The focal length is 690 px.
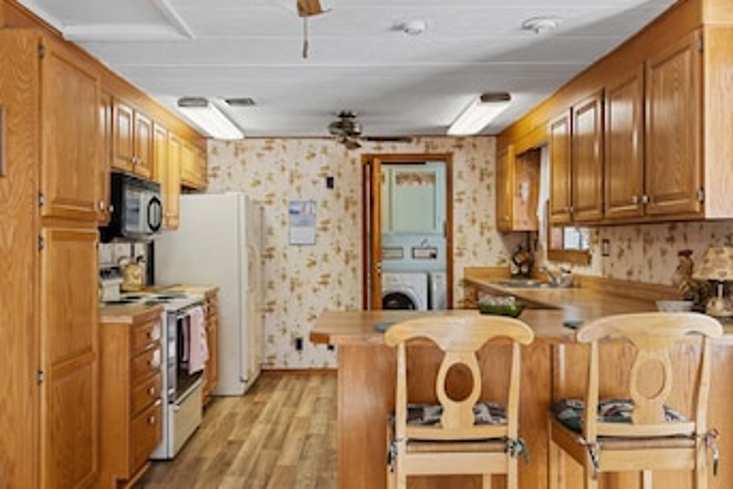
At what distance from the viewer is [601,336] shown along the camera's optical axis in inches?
91.1

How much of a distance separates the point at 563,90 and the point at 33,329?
11.3ft

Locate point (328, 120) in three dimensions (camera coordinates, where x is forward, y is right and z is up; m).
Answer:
(5.68, -0.32, 1.03)

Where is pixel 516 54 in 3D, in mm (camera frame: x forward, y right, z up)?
(3733, 820, 1043)

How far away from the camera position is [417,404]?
110 inches

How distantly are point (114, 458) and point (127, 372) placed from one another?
425mm

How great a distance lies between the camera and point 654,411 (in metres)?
2.37

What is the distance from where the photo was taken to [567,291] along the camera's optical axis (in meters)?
5.10

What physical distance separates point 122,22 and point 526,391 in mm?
2527

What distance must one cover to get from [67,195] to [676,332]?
2.55 metres

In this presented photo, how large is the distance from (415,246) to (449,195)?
60 cm

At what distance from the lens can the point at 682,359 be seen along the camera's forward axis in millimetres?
2843

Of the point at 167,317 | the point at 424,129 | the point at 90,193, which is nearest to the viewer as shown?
the point at 90,193

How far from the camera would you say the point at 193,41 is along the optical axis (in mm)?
3453

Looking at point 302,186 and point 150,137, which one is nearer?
point 150,137

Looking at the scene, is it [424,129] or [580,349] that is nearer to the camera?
[580,349]

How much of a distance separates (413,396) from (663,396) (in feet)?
3.18

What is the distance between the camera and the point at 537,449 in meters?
2.87

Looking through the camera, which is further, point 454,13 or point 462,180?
point 462,180

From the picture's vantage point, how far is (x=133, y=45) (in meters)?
3.49

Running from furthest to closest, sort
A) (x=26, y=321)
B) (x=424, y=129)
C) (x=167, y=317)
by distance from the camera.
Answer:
(x=424, y=129) > (x=167, y=317) > (x=26, y=321)

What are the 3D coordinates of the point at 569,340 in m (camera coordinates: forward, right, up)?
(2.70, 0.80, -0.38)

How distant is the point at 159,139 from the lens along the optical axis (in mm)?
4860
